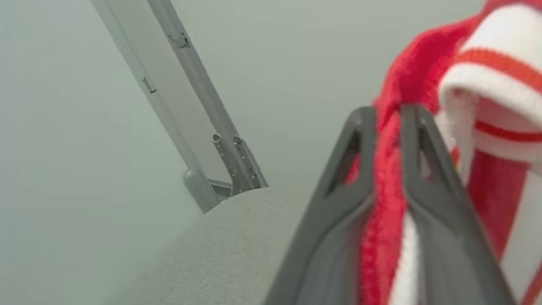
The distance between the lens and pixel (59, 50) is 93 centimetres.
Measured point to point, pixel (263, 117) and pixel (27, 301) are 51 centimetres apart.
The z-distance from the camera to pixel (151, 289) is 61 centimetres.
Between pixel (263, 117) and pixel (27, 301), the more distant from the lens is pixel (263, 117).
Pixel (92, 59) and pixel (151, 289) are 52 centimetres apart.
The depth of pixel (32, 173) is 92 centimetres.
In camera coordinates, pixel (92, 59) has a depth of 98 centimetres.
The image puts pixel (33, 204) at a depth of 93 centimetres.
